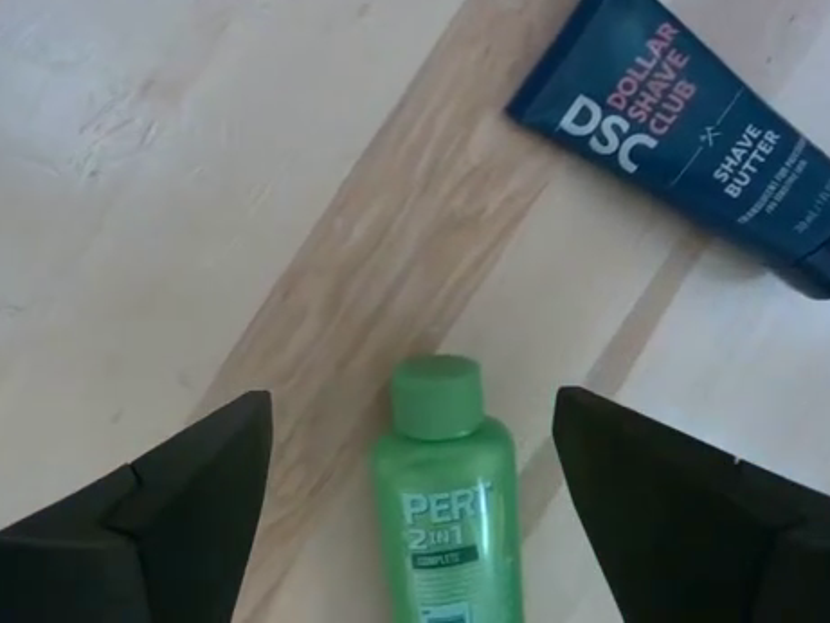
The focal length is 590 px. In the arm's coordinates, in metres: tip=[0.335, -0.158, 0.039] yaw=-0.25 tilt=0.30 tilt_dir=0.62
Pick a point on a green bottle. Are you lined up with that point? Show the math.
Green bottle: at (445, 460)
Going straight down, the gripper lands at: (369, 353)
Error right in the picture: about 0.014 m
Error up in the picture: about -0.021 m
Picture right, in the arm's axes = (cos(yaw), sin(yaw)) = (cos(-0.25), sin(-0.25)) = (0.969, -0.247)
Picture up, in the arm's axes = (-sin(yaw), cos(yaw)) = (0.247, 0.969)
Move = error right * picture right + error up * picture up = 0.014 * (0.969, -0.247) + (-0.021) * (0.247, 0.969) = (0.008, -0.024) m
Goal = tip + move = (0.335, -0.158) + (0.008, -0.024) = (0.343, -0.182) m
Length of the move = sqrt(0.008^2 + (-0.024)^2) = 0.025 m
Lined up (within 0.02 m)? 0.025 >= 0.02, so no
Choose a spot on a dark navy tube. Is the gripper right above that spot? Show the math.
Dark navy tube: at (629, 94)
Going straight down, the gripper lands at: (369, 353)
Error right in the picture: about 0.064 m
Error up in the picture: about 0.068 m
Picture right, in the arm's axes = (cos(yaw), sin(yaw)) = (cos(-0.25), sin(-0.25)) = (0.969, -0.247)
Picture up, in the arm's axes = (-sin(yaw), cos(yaw)) = (0.247, 0.969)
Move = error right * picture right + error up * picture up = 0.064 * (0.969, -0.247) + 0.068 * (0.247, 0.969) = (0.079, 0.050) m
Goal = tip + move = (0.335, -0.158) + (0.079, 0.050) = (0.414, -0.108) m
Length of the move = sqrt(0.079^2 + 0.050^2) = 0.093 m
Lined up (within 0.02 m)? 0.093 >= 0.02, so no
